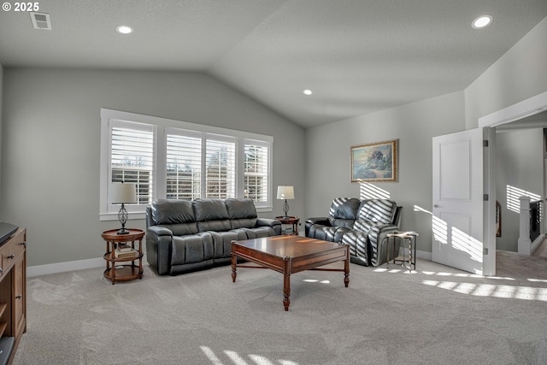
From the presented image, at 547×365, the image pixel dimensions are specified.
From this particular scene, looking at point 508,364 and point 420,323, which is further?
point 420,323

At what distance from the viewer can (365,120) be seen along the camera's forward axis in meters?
5.89

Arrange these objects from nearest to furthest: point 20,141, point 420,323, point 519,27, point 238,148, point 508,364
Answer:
point 508,364, point 420,323, point 519,27, point 20,141, point 238,148

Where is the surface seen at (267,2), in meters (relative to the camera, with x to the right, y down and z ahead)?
(-0.06, -1.99, 3.29)

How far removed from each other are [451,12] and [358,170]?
3.28 metres

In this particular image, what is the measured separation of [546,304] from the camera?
2.94 meters

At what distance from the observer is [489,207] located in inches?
156

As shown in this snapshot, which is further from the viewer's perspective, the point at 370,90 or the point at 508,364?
the point at 370,90

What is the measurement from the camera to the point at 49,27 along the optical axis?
3055 mm

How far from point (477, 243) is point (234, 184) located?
4.09 m

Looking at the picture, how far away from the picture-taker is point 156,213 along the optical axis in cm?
430

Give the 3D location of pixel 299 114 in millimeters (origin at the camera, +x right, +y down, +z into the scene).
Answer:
(568, -1471, 6512)

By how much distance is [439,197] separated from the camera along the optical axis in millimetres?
4559

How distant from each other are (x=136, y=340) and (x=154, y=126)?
353 centimetres

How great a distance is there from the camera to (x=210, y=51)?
4.48 meters

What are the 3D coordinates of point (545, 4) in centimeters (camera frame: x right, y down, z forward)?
(252, -164, 276)

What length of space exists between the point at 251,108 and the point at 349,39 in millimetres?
2871

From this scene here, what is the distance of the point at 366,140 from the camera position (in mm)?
5859

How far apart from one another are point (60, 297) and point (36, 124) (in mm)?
2322

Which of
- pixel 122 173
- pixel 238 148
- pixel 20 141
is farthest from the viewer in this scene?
pixel 238 148

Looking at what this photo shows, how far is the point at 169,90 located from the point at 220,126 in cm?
112

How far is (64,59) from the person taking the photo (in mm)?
3855
